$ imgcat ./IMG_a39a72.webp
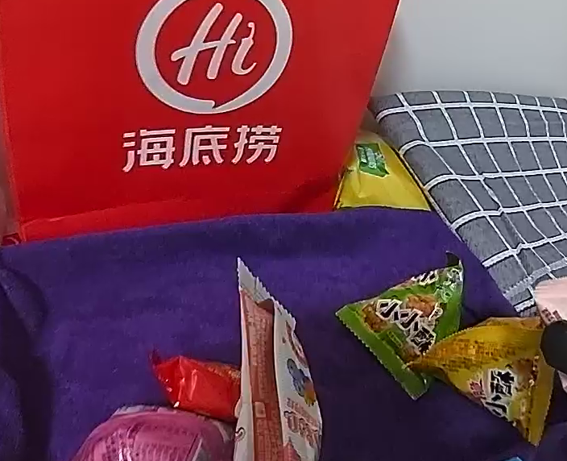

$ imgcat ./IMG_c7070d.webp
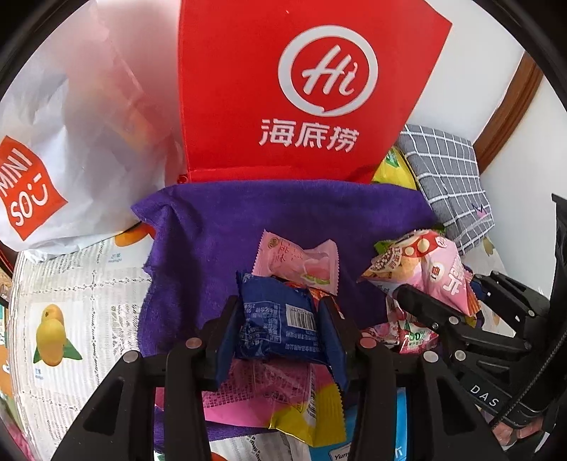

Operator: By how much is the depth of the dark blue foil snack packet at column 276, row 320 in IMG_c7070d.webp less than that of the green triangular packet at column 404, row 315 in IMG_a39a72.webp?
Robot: 19.8 centimetres.
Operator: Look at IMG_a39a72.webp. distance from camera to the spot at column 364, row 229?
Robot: 37.4 centimetres.
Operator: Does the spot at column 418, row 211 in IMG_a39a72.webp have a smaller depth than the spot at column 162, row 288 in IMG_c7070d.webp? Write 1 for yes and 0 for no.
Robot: 0
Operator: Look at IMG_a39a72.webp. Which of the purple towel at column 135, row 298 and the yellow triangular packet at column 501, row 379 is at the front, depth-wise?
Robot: The yellow triangular packet.
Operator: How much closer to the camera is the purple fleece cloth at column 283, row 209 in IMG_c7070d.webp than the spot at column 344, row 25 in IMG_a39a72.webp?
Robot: 4.7 centimetres.
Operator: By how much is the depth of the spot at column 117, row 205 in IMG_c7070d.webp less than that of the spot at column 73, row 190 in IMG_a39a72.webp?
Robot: 12.3 centimetres.
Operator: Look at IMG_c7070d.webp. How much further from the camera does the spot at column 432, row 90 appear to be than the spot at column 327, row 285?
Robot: 6.7 centimetres.
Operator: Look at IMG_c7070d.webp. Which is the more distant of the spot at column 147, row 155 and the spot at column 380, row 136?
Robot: The spot at column 380, row 136.
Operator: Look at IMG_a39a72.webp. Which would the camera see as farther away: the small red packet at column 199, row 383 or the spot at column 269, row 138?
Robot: The spot at column 269, row 138.
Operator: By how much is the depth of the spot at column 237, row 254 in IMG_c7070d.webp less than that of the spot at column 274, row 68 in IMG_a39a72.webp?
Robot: 7.9 centimetres.
